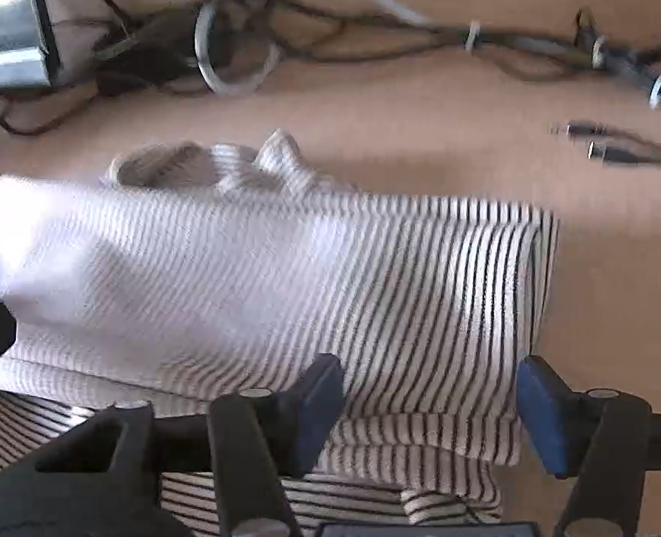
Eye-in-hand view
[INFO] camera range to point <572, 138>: 0.286 m.
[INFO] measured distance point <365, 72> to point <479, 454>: 0.285 m.
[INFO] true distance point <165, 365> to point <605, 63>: 0.316 m.
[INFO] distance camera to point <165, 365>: 0.179 m.
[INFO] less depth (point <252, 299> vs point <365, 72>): Point <252, 299>.
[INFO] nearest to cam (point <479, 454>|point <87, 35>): Point <479, 454>.
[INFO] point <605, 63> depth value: 0.318 m.
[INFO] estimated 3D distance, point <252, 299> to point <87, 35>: 0.383 m.
